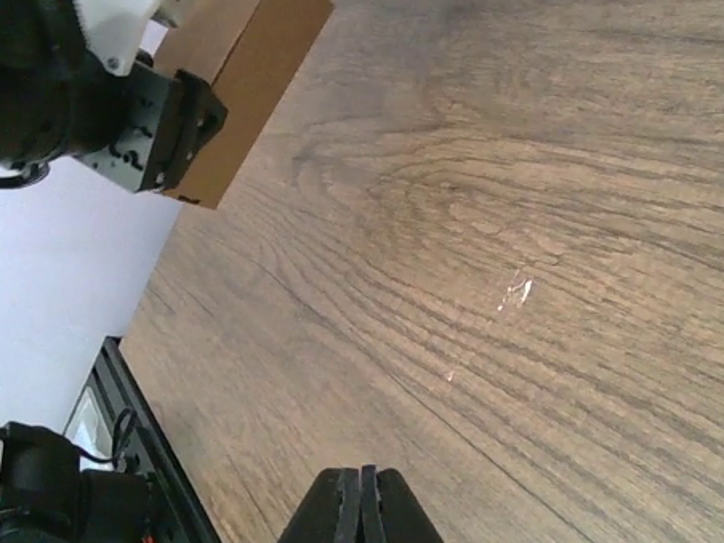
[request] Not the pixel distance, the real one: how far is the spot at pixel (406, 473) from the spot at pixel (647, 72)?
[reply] Looks like 24.3 centimeters.
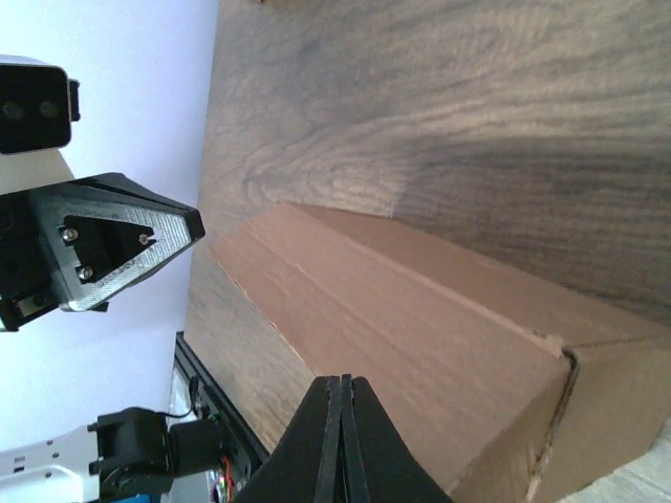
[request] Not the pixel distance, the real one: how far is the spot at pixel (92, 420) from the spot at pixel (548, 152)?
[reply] Looks like 84.0 centimeters.
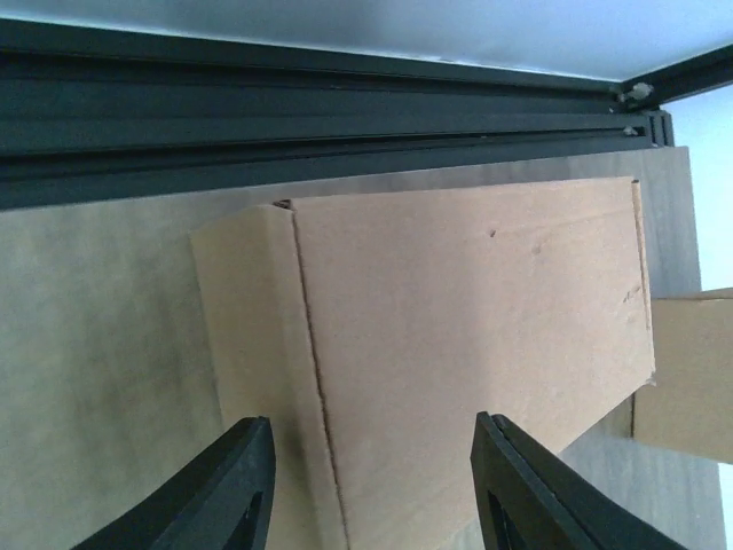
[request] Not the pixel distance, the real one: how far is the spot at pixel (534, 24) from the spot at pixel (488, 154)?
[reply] Looks like 7.2 centimeters.
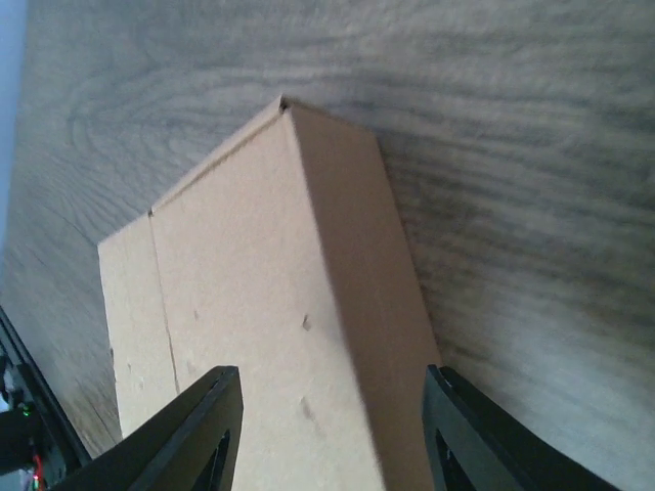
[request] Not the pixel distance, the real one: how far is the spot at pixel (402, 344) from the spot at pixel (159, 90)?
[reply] Looks like 25.5 centimeters.
